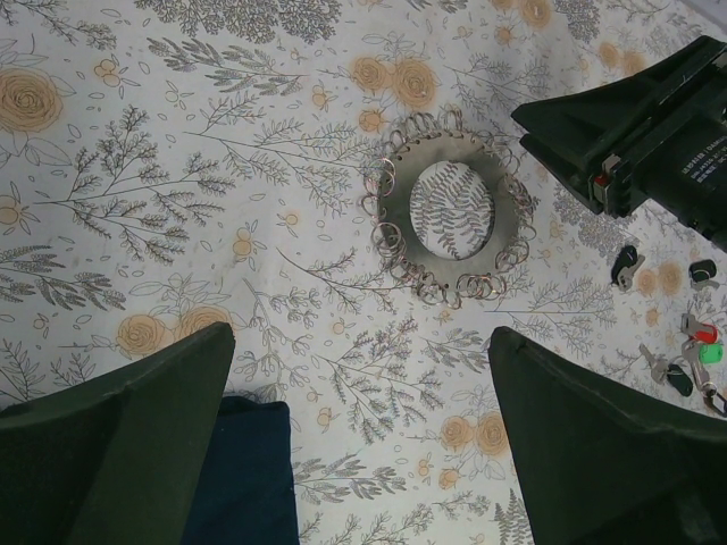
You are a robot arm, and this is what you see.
To be in line with the dark blue cloth at (x=243, y=505), the fingertips should slide 0.075 meters to the left.
